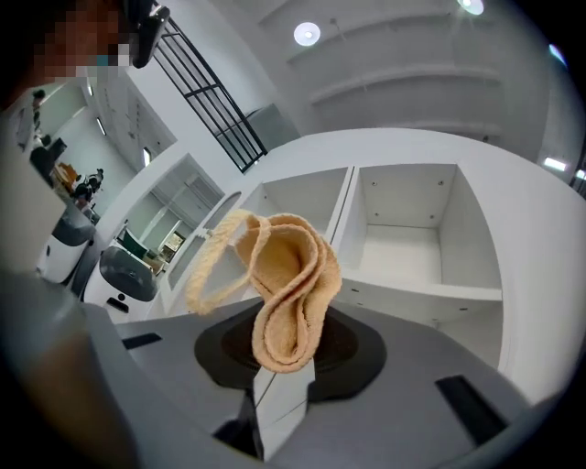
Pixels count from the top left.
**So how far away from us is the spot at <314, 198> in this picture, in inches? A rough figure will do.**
around 21in

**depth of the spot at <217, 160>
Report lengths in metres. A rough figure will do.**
around 1.68m

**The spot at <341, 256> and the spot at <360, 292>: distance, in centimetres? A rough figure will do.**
around 7cm

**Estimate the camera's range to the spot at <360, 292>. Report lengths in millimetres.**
around 206mm

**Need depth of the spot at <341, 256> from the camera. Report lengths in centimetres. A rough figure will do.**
around 23cm

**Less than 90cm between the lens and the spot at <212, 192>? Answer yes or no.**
no

